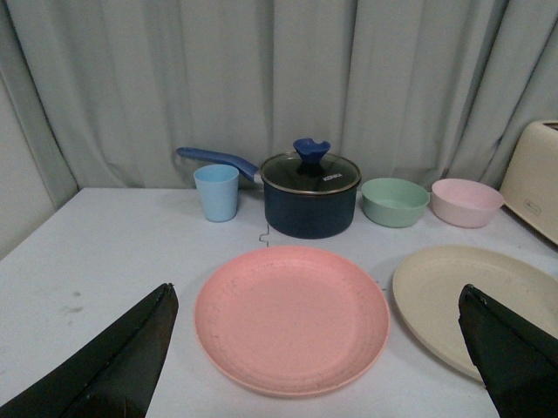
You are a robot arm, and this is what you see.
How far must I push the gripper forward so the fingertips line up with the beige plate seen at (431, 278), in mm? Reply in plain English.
The approach-axis offset between the TCP and the beige plate seen at (431, 278) is 290 millimeters.
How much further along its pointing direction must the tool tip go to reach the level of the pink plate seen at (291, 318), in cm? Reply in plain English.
Depth-wise, along the approach, the pink plate seen at (291, 318) lies in front of the fingers by 23.3 centimeters.
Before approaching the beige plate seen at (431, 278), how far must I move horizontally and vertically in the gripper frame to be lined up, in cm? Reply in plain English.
The alignment correction needed for the beige plate seen at (431, 278) in the gripper's own frame is 20.0 centimeters right and 24.5 centimeters down.
